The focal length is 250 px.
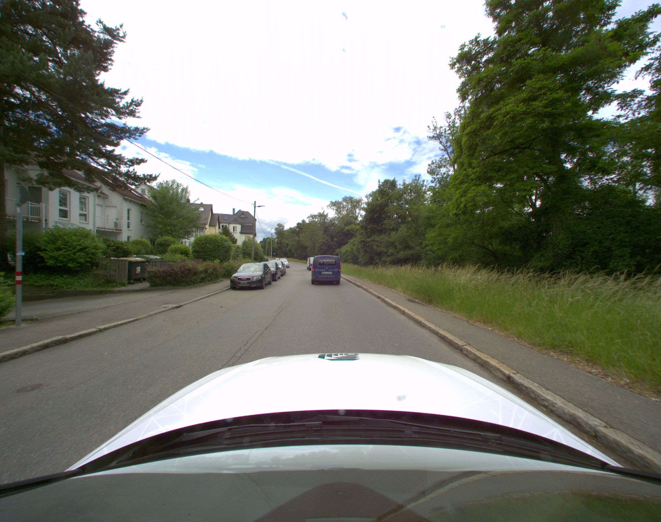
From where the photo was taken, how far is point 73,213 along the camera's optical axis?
1838 cm

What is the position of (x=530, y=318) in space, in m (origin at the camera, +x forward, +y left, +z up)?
(4.65, -3.67, -1.09)

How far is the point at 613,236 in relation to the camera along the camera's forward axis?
839 centimetres

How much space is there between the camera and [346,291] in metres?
12.3

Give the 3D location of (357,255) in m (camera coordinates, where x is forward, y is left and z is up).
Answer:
(37.91, -3.42, 0.62)

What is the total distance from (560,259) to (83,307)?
1699 centimetres

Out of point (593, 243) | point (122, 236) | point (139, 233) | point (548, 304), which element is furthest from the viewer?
point (139, 233)

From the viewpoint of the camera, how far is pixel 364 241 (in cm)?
2796

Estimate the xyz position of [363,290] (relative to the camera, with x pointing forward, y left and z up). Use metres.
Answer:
(12.63, -1.42, -1.58)

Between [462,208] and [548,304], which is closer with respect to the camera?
[548,304]

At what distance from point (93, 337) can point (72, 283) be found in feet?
28.1

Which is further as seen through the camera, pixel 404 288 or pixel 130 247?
pixel 130 247

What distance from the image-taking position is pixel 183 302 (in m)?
9.24

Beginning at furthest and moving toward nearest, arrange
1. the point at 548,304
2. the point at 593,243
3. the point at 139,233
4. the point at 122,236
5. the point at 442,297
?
the point at 139,233
the point at 122,236
the point at 593,243
the point at 442,297
the point at 548,304

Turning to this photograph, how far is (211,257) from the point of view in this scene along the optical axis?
18923 mm

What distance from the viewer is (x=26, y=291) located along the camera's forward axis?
5407mm

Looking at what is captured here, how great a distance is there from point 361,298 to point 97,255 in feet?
42.0

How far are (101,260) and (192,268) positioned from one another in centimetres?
581

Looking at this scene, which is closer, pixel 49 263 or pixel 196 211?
pixel 49 263

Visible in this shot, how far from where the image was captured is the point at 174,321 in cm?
653

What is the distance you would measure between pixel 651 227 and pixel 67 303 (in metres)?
20.5

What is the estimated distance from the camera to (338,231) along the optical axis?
5912cm

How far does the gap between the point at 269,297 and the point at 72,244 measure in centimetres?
918
